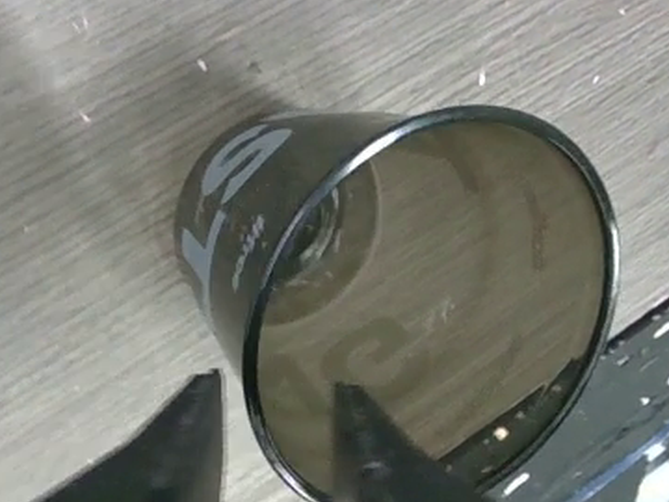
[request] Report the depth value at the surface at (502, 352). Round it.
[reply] I'd estimate 20 cm.
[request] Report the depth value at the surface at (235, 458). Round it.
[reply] I'd estimate 26 cm.
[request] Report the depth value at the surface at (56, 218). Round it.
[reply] I'd estimate 21 cm.
